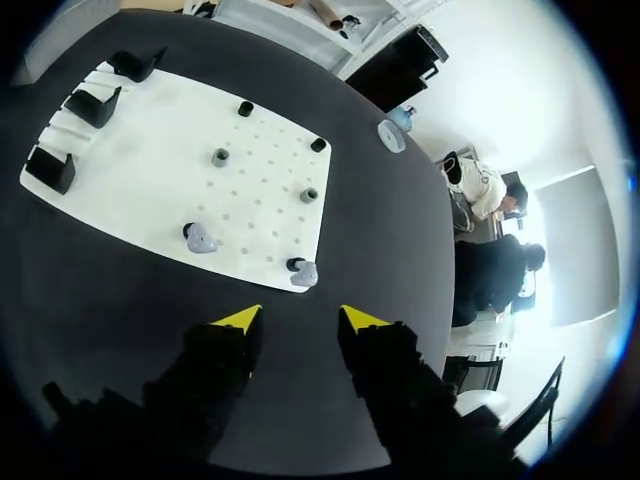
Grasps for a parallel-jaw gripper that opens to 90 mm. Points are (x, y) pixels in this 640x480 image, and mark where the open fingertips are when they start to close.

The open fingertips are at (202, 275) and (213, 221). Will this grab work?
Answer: Yes

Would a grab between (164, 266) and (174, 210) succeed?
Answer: No

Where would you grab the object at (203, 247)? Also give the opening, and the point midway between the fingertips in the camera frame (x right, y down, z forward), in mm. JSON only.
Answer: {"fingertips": [[158, 250], [236, 234]], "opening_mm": 55, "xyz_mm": [-70, 6, 123]}

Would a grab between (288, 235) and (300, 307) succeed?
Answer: Yes

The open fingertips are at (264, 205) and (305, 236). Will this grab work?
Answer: No

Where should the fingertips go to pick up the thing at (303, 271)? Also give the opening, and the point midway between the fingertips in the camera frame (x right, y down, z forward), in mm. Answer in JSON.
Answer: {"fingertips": [[278, 256], [309, 288]], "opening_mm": 35, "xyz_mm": [-10, 30, 156]}

